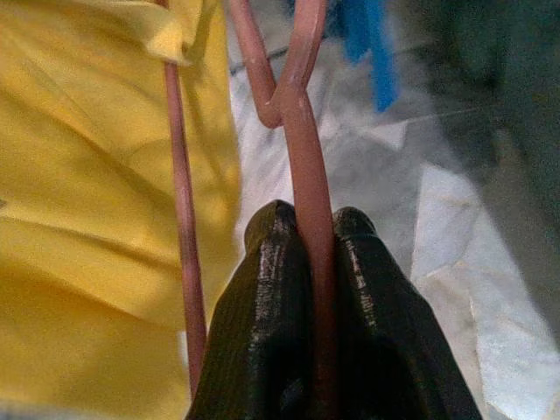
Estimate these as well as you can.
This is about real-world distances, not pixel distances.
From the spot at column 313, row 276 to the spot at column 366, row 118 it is 102 centimeters.
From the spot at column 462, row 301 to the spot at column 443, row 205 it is 23 centimeters.
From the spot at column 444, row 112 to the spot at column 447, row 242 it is 37 centimeters.
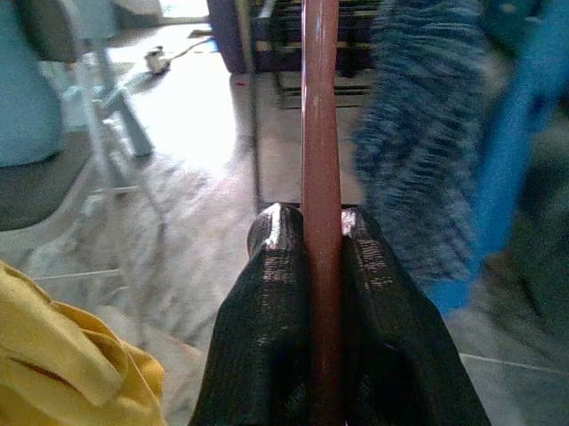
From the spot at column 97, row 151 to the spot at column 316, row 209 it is 79 centimeters.
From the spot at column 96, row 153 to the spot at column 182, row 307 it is 42 centimeters.
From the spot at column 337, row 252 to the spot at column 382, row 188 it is 45 centimeters.
